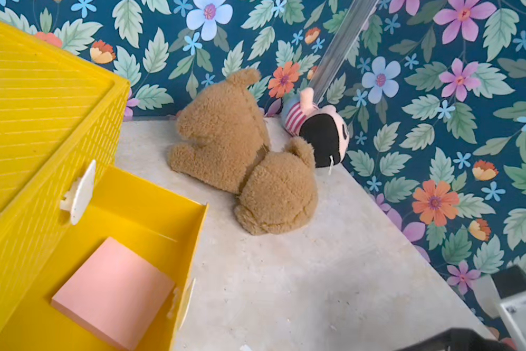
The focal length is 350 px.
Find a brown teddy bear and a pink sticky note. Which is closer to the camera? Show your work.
Brown teddy bear: at (227, 157), depth ≈ 50.9 cm
Pink sticky note: at (115, 293), depth ≈ 30.4 cm
Depths: 30.4 < 50.9
Closer: pink sticky note
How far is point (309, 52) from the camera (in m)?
0.79
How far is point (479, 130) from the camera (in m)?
0.66
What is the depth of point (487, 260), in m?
0.69
